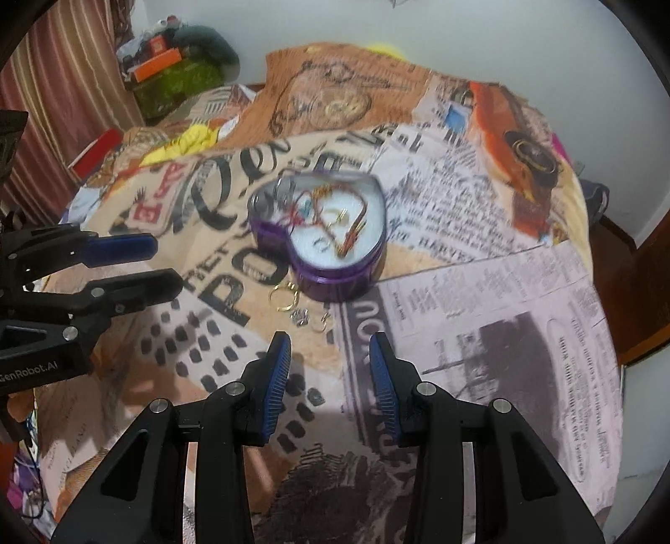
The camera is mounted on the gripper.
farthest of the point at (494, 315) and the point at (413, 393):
point at (494, 315)
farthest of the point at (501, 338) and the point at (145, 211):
point at (145, 211)
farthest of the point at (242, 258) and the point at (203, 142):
point at (203, 142)
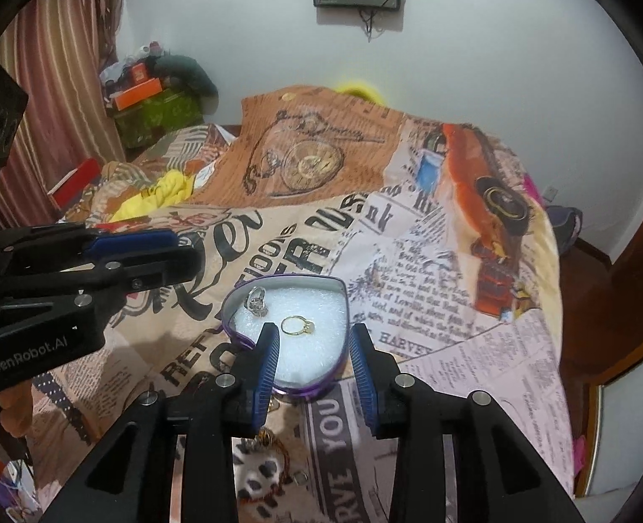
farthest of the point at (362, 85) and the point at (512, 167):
point at (362, 85)
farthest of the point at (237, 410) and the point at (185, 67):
point at (185, 67)
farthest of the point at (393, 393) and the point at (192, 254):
point at (192, 254)
